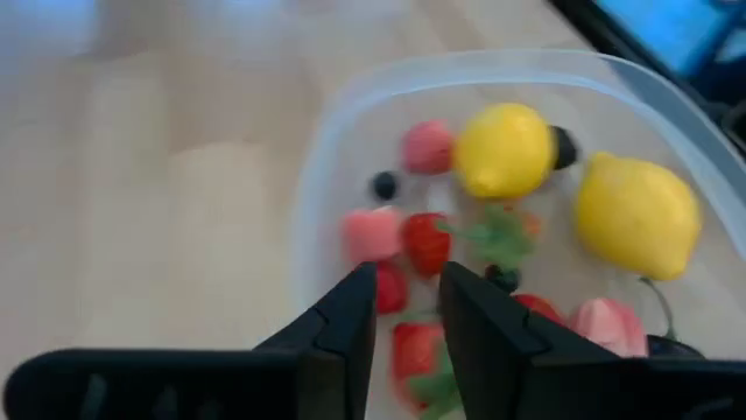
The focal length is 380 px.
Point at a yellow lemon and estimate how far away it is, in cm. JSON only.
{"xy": [638, 217], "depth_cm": 14.9}
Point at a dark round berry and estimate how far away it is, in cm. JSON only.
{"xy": [568, 153], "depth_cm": 19.1}
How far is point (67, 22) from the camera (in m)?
0.288
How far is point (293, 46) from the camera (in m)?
0.273
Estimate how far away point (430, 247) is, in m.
0.166
